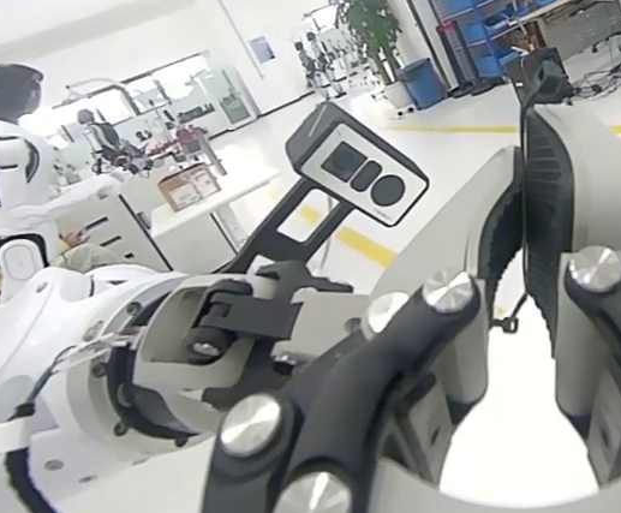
Input: the spot at (189, 16) further than 10 meters from cam
A: No
B: Yes
Output: A
Input: Please tell me the depth of the spot at (292, 358) as seen from the camera.
A: 0.05 meters
B: 0.12 meters
C: 0.02 meters
D: 0.25 meters
Output: D
Input: Quick one: the spot at (341, 184) or the spot at (476, 43), which is farther out from the camera?
A: the spot at (341, 184)
B: the spot at (476, 43)
Output: B
Input: How far is the spot at (292, 358) from the spot at (189, 16)?
A: 23.80 meters
B: 13.80 meters
C: 8.00 meters
D: 41.07 meters
Output: C
Input: How far does the spot at (419, 89) lie from the point of view of this shot?
A: 48.27 meters
B: 11.30 meters
C: 23.35 meters
D: 5.47 meters
Output: D
Input: ok so the spot at (441, 151) and the spot at (497, 419), which one is further away from the camera in this shot
A: the spot at (441, 151)
B: the spot at (497, 419)
Output: A
Input: For the log: distance between the spot at (476, 43) and the spot at (497, 419)?
A: 5.06 meters
B: 8.88 meters
Output: A
